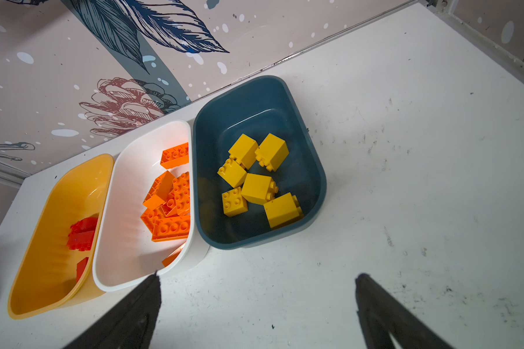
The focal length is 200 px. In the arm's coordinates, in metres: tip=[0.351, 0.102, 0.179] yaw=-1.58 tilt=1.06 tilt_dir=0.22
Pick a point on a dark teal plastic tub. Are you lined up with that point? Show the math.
Dark teal plastic tub: pixel (260, 99)
Where the gripper would land if lowered vertically: (308, 292)
Gap right in the image ~ -0.041 m
Gap up in the image ~ 0.279 m
Image right, in the arm's axes = (cos(yaw), sin(yaw)) = (cos(-1.58), sin(-1.58)) = (-0.009, -1.000)
Image up, in the arm's axes = (-sin(yaw), cos(yaw)) = (1.000, -0.009)
Move = gap right * image right + gap up * image up = -0.041 * (-0.009, -1.000) + 0.279 * (1.000, -0.009) = (0.279, 0.038) m
Goal = tip + move = (0.351, 0.102) + (0.279, 0.038) = (0.630, 0.140) m
Distance to move = sqrt(0.279**2 + 0.038**2) = 0.282 m
Lined up (within 0.02 m)? 0.282 >= 0.02, so no
